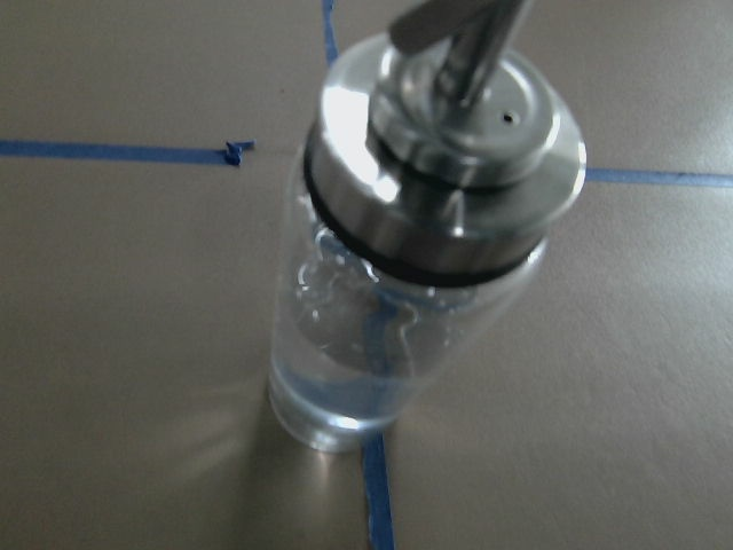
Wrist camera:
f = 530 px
What's the distance from my viewpoint to the surface at [6, 321]? approx. 8.8 inches
Where along the depth axis is the bottle at [378, 344], counting from the camera? approx. 5.4 inches
Find the difference in distance from the camera, the surface at [300, 291] versus the surface at [467, 56]. approx. 1.7 inches
Range to the surface at [86, 260]? approx. 9.5 inches
I'd like the distance from the camera to the surface at [531, 354]. approx. 10.5 inches
Give me the range from the camera to the surface at [204, 201]. approx. 10.6 inches
I'm wondering how far the bottle at [378, 344] is from the surface at [531, 354]. approx. 6.1 inches
Along the viewing direction, how far away is the surface at [701, 400]? approx. 10.9 inches
